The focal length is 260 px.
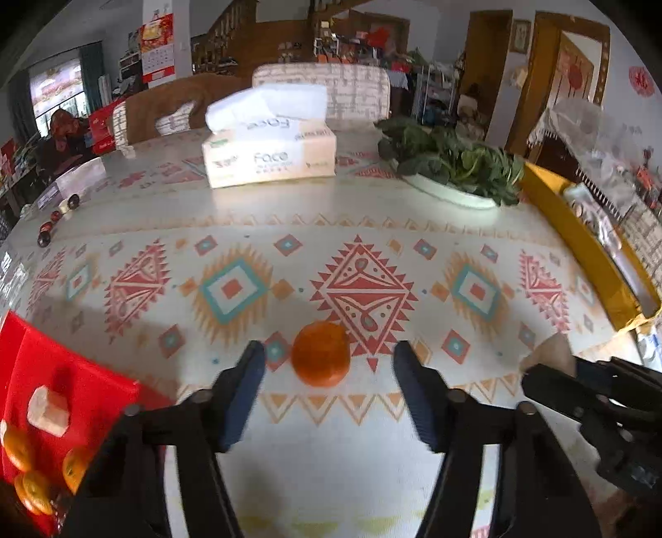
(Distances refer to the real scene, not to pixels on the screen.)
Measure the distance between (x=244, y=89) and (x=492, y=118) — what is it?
2.953 metres

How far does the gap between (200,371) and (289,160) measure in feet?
0.700

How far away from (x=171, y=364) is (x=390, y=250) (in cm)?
18.1

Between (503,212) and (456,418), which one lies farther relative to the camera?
(503,212)

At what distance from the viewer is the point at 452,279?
0.185 m

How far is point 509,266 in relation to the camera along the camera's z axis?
0.200m

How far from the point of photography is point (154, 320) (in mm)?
147

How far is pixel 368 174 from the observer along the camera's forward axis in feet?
0.942

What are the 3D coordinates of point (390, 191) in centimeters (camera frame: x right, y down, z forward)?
(6.6, -9.6, 26.3)

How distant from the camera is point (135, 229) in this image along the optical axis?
0.690 feet

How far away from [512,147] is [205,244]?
2.933 meters

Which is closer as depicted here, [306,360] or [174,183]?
[306,360]

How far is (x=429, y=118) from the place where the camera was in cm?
294.9

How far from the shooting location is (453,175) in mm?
253

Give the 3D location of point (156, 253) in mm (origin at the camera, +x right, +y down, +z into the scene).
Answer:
(-155, -22, 188)

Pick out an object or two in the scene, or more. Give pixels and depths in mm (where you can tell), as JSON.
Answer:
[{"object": "yellow box", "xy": [588, 244]}, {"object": "orange tangerine", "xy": [321, 353], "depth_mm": 111}, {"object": "red tray", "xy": [50, 364]}, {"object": "tissue box", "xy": [269, 153], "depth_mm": 232}]

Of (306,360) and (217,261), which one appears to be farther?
(217,261)

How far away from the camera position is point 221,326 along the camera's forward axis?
0.150 meters
